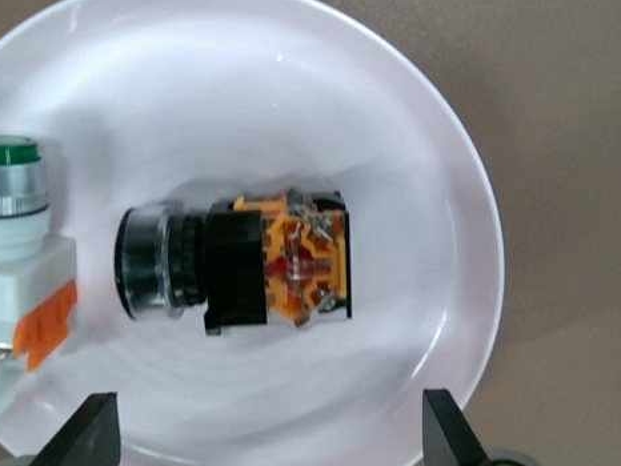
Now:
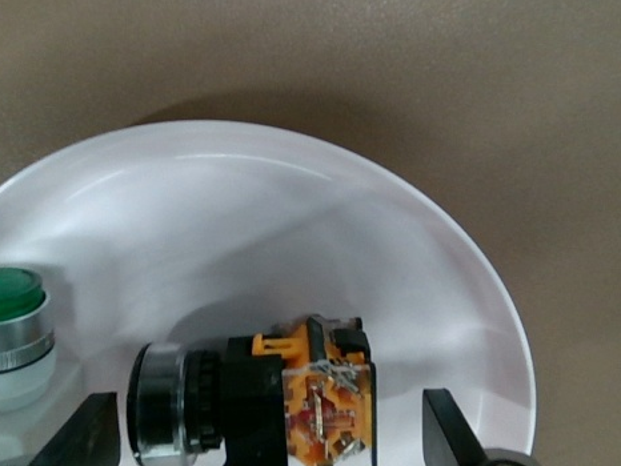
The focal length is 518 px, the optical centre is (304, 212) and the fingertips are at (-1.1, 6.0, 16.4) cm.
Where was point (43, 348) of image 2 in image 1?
[38, 203]
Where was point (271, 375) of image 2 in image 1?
[251, 229]
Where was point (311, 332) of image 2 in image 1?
[290, 196]
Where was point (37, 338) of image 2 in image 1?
[33, 191]
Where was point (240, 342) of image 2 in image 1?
[222, 204]
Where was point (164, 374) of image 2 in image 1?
[149, 228]
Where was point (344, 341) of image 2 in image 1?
[321, 198]
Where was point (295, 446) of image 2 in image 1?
[273, 295]
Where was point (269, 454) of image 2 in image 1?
[248, 301]
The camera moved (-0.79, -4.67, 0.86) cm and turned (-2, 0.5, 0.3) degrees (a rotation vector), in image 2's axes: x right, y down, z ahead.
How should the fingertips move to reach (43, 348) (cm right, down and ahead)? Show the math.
In image 1: (38, 203)
Lens distortion: small
With the camera's turn undone = (38, 203) rotated by (2, -0.5, -0.3) degrees = (32, 186)
Shift in y = 186 - 348 = -162 px
Pixels from centre = 186 - 212 = -26 px
Depth = (focal length × move down - pixels from centre × move ahead) / shift = (518 × (-4.67) - (-26) × 0.86) / (-162) = (-2419.06 - (-22.36)) / (-162) = -2396.7 / (-162) = 14.8 cm
Right of the camera = (x - centre x) × depth / focal length = (43 - 304) × 14.8 / 518 = -7.5 cm
Down from the camera = (y - centre y) × depth / focal length = (348 - 212) × 14.8 / 518 = 3.9 cm
From the fingertips = (right, down, depth) - fingertips = (-7.5, 3.9, 14.8) - (-1.1, 6.0, 16.4) = (-6.4, -2.1, -1.6) cm
Between the fingers? no
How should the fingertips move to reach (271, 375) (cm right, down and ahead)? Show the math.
In image 1: (251, 229)
Lens distortion: small
With the camera's turn undone = (251, 229) rotated by (2, -0.5, -0.3) degrees = (247, 211)
Shift in y = 211 - 375 = -164 px
Pixels from centre = 211 - 212 = -1 px
Depth = (focal length × move down - pixels from centre × move ahead) / shift = (518 × (-4.67) - (-1) × 0.86) / (-164) = (-2419.06 - (-0.86)) / (-164) = -2418.2 / (-164) = 14.7 cm
Right of the camera = (x - centre x) × depth / focal length = (271 - 304) × 14.7 / 518 = -0.9 cm
Down from the camera = (y - centre y) × depth / focal length = (375 - 212) × 14.7 / 518 = 4.6 cm
From the fingertips = (right, down, depth) - fingertips = (-0.9, 4.6, 14.7) - (-1.1, 6.0, 16.4) = (0.2, -1.4, -1.7) cm
Between the fingers? maybe
